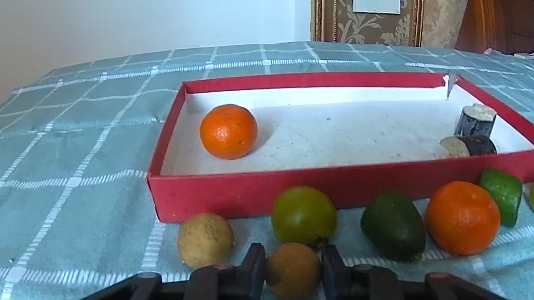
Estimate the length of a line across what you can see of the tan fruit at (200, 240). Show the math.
Actual size: about 2.9 cm
Edge pixels: (176, 244), (234, 236)
Size in pixels = sqrt((234 - 176)^2 + (244 - 236)^2) = 59 px
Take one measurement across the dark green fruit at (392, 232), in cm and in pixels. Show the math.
Actual size: about 3.0 cm
Edge pixels: (374, 247), (418, 211)
Size in pixels = sqrt((418 - 374)^2 + (247 - 211)^2) = 57 px
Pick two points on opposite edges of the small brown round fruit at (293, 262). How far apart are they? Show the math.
Actual size: about 2.5 cm
Edge pixels: (293, 242), (293, 299)
Size in pixels = 299 - 242 = 57 px
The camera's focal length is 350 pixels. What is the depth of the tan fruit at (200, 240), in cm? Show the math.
Distance = focal length * actual size / size in pixels = 350 * 2.9 / 59 = 17.2 cm
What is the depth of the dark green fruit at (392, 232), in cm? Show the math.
Distance = focal length * actual size / size in pixels = 350 * 3.0 / 57 = 18.4 cm
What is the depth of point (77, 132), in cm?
31.4
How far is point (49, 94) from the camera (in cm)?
44.0
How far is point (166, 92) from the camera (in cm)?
41.2
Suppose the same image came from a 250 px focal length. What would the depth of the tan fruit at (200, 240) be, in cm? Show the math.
Distance = focal length * actual size / size in pixels = 250 * 2.9 / 59 = 12.3 cm
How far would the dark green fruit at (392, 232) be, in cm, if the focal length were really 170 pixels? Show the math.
Distance = focal length * actual size / size in pixels = 170 * 3.0 / 57 = 8.9 cm
